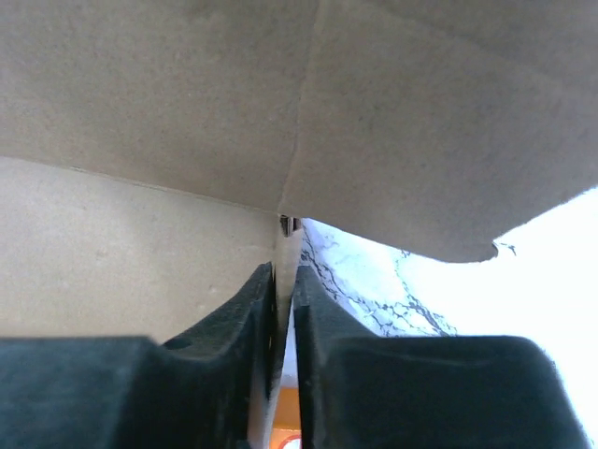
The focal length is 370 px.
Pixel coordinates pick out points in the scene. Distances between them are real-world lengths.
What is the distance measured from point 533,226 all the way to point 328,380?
6.57 inches

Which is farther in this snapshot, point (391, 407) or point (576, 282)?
point (576, 282)

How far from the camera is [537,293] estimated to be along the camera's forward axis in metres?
0.17

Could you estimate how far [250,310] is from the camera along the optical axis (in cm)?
9.4

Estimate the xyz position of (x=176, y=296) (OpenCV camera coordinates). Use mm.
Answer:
(-60, 34, 175)

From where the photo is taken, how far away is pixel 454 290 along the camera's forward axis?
170 millimetres

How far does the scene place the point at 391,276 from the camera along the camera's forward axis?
171 mm

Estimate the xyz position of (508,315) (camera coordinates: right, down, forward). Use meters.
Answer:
(0.097, 0.042, 0.170)

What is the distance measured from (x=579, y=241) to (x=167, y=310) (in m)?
0.19

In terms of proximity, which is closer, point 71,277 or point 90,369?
point 90,369

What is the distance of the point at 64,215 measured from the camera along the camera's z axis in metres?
0.17

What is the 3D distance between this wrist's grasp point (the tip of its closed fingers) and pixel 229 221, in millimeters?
39

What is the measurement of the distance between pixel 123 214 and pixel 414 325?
146mm

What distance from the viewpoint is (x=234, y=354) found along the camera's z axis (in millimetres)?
63

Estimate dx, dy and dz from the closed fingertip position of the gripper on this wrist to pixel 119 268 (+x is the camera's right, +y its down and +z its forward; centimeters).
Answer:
(-7.9, 0.2, 2.4)

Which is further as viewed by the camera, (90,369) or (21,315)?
(21,315)

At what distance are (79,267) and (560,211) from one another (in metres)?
0.22

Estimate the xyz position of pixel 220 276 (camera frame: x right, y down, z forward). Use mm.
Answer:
(-38, 24, 174)

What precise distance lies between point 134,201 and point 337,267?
100 millimetres

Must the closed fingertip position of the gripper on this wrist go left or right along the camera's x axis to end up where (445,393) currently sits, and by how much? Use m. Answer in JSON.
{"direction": "right", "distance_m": 0.019}

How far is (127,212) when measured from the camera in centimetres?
17.1

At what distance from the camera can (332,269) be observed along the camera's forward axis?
0.17 m

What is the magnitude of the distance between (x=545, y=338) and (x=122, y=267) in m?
0.20

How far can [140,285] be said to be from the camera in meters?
0.17

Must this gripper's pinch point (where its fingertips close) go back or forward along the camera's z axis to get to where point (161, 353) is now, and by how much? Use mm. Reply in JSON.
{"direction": "back", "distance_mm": 116}
